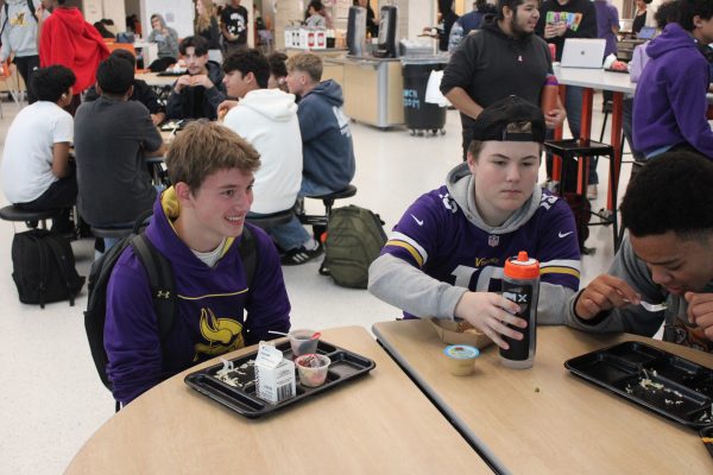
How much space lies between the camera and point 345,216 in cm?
422

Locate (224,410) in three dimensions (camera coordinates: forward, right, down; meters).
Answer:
(1.46, -0.26, 0.34)

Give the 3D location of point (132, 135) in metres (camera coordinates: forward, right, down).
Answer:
(4.03, -1.21, -0.55)

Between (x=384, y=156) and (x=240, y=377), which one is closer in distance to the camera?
(x=240, y=377)

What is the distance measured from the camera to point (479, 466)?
4.20 feet

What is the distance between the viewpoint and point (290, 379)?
1490 millimetres

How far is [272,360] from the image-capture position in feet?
4.87

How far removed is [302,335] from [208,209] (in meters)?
0.43

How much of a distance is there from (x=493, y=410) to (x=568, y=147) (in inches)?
132

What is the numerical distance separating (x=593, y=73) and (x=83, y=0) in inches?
470

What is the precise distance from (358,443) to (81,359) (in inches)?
94.3

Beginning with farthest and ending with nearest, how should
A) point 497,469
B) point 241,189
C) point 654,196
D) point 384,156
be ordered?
point 384,156, point 241,189, point 654,196, point 497,469

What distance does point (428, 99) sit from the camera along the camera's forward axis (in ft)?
27.5

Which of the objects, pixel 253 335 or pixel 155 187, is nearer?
pixel 253 335

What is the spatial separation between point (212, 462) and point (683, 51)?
10.8ft

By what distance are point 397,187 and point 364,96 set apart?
131 inches

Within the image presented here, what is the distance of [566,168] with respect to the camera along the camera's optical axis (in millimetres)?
4637

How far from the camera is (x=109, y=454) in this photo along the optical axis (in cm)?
131

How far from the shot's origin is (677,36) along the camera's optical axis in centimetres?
366

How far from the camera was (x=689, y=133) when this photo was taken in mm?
3717

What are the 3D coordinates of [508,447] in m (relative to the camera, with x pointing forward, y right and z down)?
(1.33, 0.27, 0.37)

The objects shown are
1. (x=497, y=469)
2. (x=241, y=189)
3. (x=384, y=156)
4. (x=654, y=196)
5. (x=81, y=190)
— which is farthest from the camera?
(x=384, y=156)

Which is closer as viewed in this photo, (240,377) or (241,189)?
(240,377)
